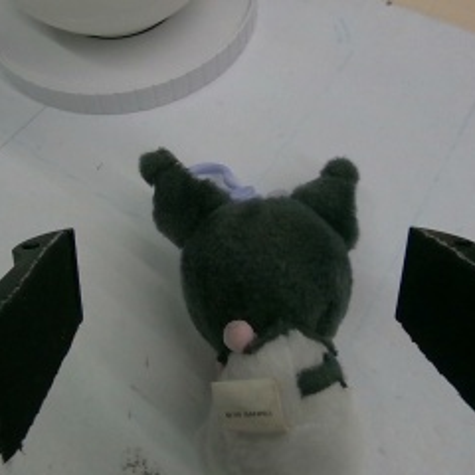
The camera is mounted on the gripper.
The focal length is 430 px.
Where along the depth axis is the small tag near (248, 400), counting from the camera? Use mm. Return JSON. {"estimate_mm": 114}
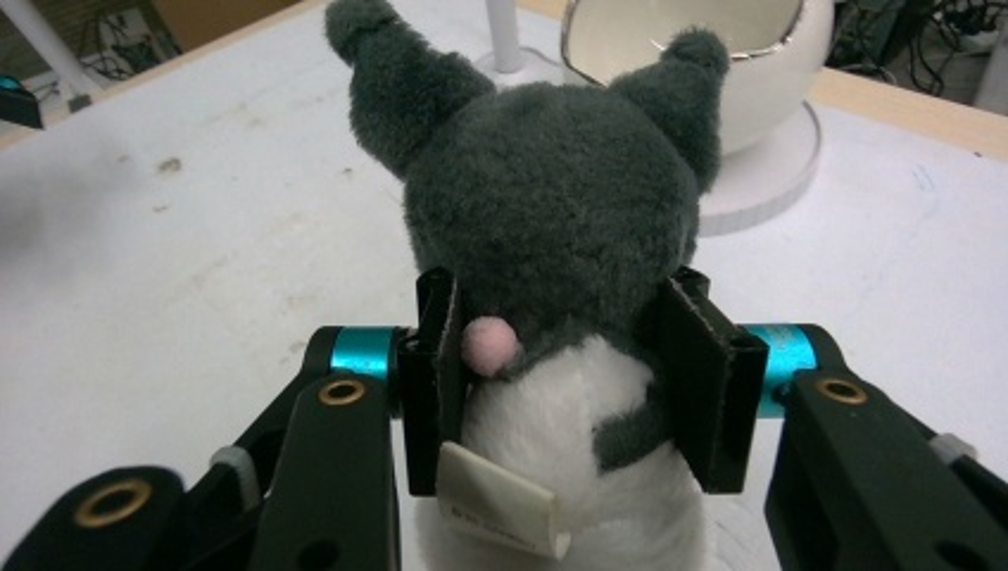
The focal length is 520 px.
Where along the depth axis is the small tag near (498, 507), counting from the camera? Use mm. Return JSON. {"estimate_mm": 70}
